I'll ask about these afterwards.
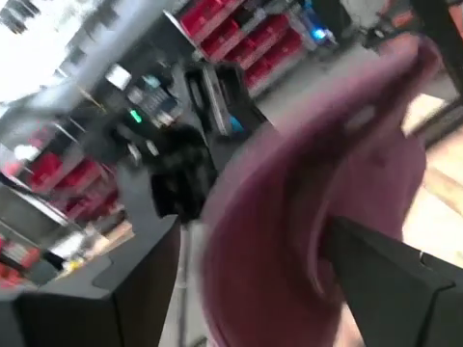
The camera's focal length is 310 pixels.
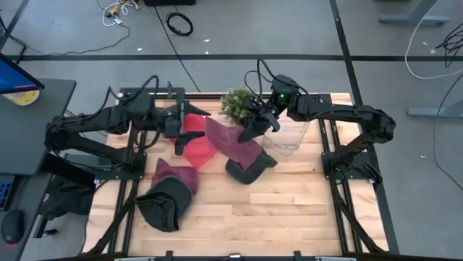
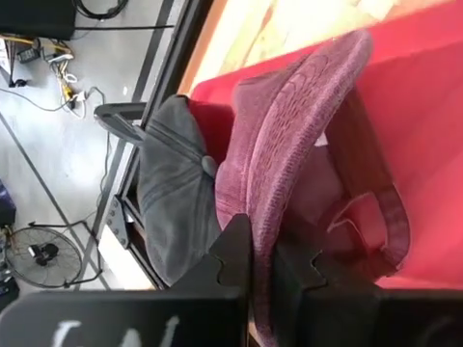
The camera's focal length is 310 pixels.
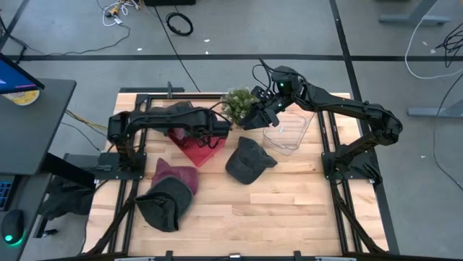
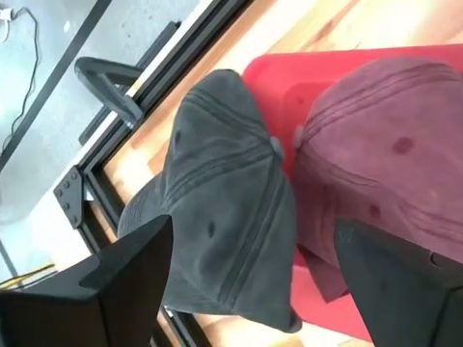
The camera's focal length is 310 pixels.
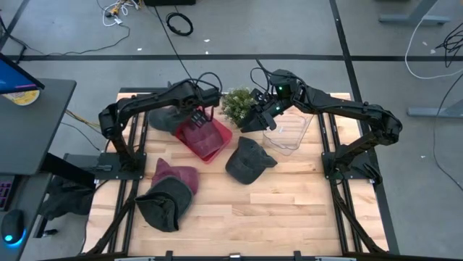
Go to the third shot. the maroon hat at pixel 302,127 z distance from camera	0.08 m.
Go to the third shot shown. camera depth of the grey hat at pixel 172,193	0.23 m.
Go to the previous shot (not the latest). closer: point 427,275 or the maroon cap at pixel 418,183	Point 427,275.
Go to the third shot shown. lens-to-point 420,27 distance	0.20 m.
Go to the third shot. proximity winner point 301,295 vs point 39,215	Point 301,295.
